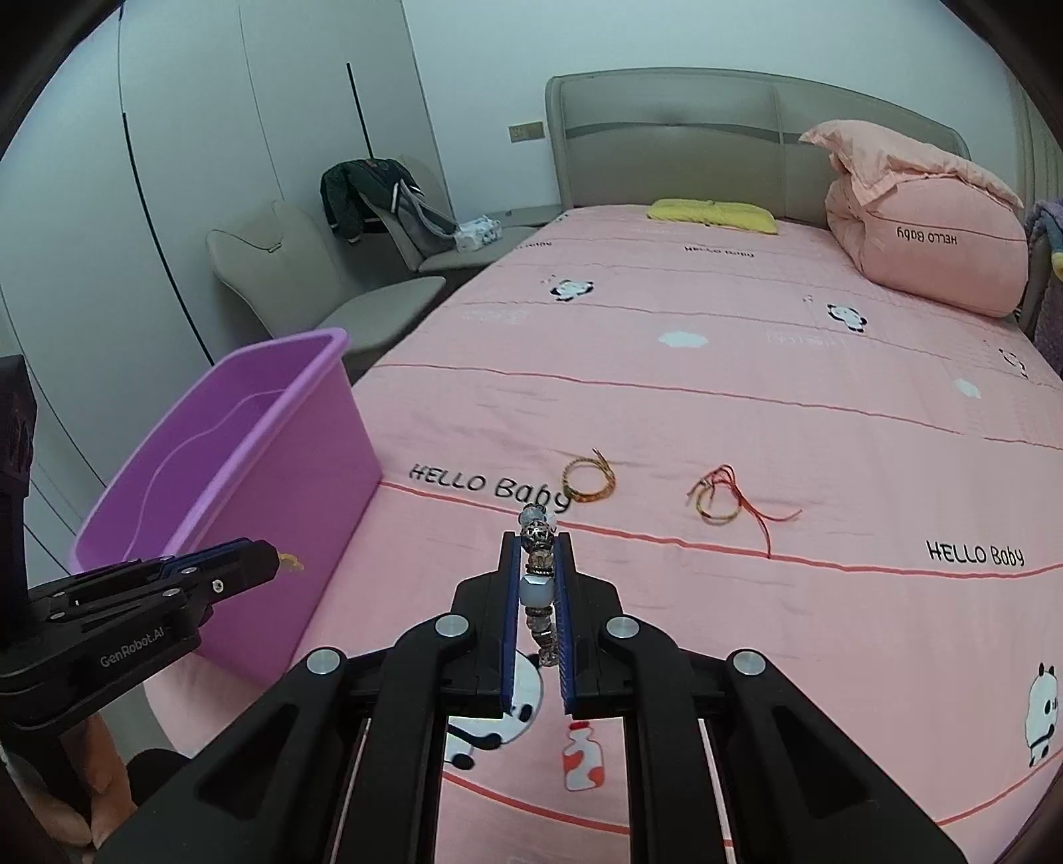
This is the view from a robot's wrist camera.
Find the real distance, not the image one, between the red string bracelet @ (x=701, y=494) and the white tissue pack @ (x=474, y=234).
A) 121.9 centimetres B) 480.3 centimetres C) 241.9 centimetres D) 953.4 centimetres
A
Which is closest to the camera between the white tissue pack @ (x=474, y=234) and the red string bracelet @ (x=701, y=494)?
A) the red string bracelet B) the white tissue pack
A
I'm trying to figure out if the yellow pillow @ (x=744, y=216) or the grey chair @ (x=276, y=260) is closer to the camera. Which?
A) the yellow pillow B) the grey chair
B
